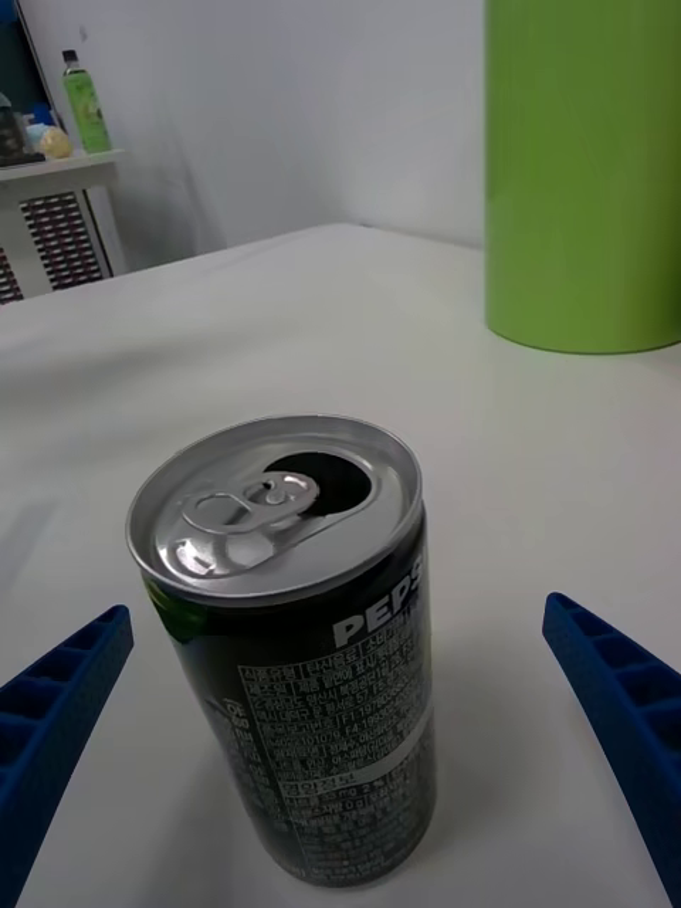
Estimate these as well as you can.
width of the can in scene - 45 millimeters
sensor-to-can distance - 84 millimeters
